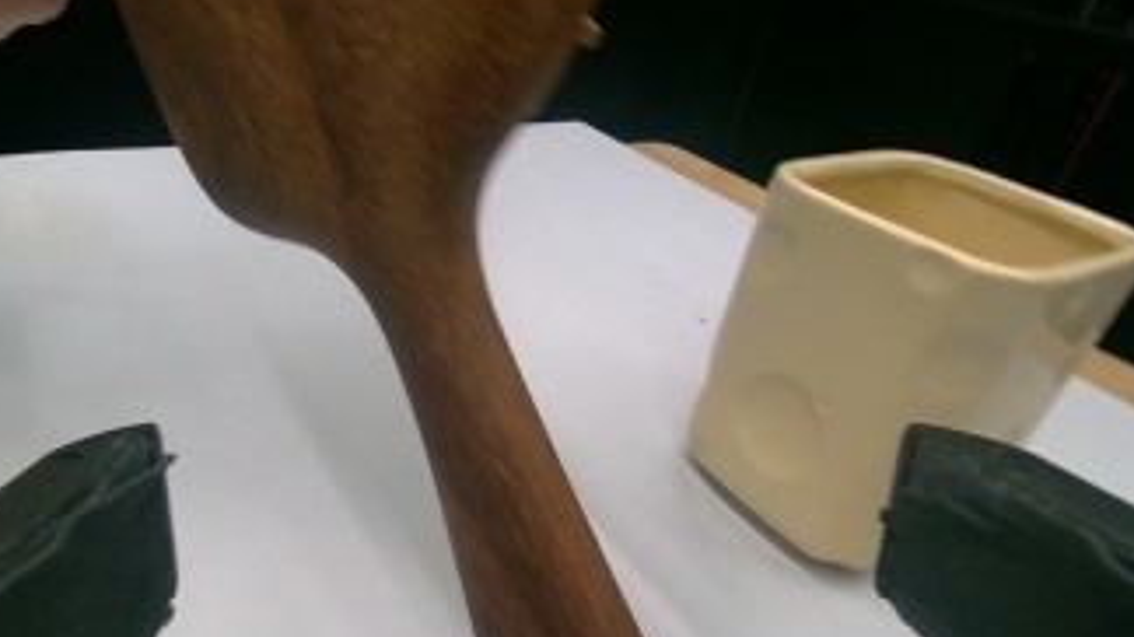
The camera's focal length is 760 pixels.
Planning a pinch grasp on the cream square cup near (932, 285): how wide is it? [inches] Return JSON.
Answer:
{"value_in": 3.7}
